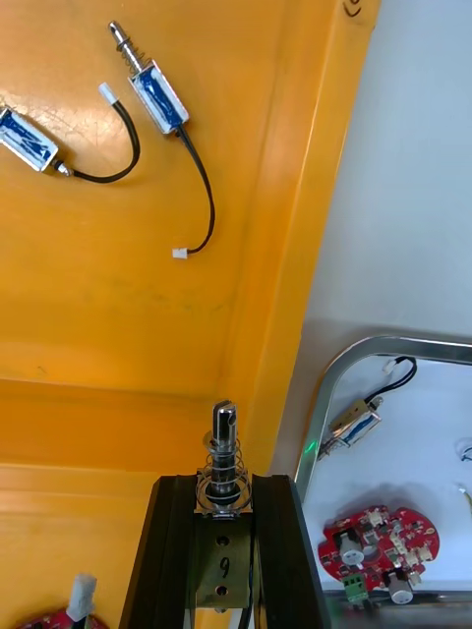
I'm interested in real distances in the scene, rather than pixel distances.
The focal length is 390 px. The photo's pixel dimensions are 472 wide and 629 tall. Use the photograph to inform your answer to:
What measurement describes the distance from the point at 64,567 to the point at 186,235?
25.4cm

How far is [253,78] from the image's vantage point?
197 millimetres

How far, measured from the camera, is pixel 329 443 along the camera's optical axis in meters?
0.261

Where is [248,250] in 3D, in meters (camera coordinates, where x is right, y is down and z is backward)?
(0.012, -0.031, -0.222)

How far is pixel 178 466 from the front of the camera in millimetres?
191

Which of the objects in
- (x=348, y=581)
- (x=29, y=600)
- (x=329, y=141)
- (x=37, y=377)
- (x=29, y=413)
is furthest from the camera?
(x=348, y=581)

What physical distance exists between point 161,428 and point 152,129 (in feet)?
0.529

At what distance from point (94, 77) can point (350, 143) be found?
0.138 metres

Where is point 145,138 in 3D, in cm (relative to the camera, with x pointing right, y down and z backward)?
(-4.2, -8.7, -20.0)

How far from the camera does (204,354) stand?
24.0 centimetres

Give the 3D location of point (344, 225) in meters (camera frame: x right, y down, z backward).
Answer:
(0.070, -0.047, -0.227)

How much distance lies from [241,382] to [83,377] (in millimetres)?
101

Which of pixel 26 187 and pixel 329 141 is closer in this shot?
pixel 329 141

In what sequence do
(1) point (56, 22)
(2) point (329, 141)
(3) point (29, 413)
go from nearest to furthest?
(2) point (329, 141)
(1) point (56, 22)
(3) point (29, 413)

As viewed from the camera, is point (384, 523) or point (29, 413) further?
point (384, 523)

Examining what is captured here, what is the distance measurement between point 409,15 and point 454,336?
191 millimetres

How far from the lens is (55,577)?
0.909 ft

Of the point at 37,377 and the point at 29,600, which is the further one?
the point at 29,600

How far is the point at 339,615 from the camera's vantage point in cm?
31.0

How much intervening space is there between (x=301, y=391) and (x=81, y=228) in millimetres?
169

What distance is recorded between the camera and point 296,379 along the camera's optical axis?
25.3 cm

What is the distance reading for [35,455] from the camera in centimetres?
18.1

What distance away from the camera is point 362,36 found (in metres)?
0.138
